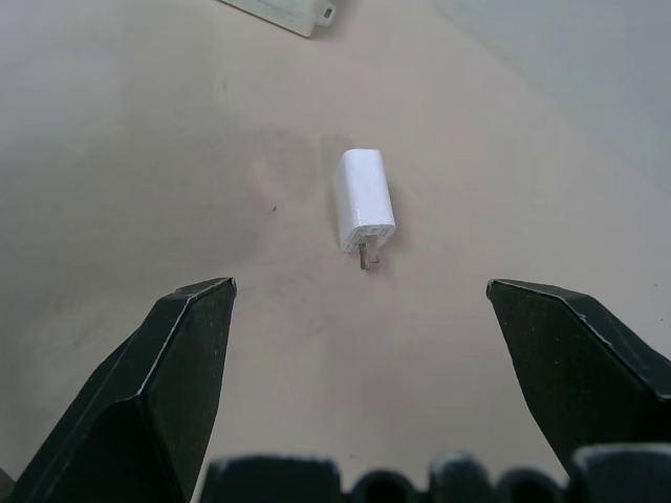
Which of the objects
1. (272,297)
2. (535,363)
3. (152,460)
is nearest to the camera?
(152,460)

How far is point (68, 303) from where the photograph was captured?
0.670 feet

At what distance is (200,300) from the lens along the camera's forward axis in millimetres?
79

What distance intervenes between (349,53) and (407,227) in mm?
145

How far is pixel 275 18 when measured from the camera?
0.968ft

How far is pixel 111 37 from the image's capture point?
261 millimetres

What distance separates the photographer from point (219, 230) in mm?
237

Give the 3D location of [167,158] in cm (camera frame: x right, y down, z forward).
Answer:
(-9.6, -5.4, 24.3)

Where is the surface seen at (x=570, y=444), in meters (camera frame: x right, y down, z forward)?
(0.043, 0.034, 0.072)

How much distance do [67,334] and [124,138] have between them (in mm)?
114

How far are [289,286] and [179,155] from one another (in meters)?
0.103

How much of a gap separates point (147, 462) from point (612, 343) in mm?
74

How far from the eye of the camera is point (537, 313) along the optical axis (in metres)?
0.082

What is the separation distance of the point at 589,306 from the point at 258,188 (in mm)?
207

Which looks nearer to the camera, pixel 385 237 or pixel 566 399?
pixel 566 399

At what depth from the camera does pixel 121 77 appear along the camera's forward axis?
0.832 ft

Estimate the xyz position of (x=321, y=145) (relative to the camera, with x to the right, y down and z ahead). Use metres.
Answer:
(-0.006, -0.070, 0.275)

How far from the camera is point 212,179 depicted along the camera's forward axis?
0.808 ft

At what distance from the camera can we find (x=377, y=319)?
24.0cm

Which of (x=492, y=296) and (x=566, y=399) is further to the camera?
(x=492, y=296)

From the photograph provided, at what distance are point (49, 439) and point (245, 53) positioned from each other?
283mm

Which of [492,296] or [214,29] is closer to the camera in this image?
[492,296]

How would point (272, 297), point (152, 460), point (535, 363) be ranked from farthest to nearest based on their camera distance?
point (272, 297)
point (535, 363)
point (152, 460)
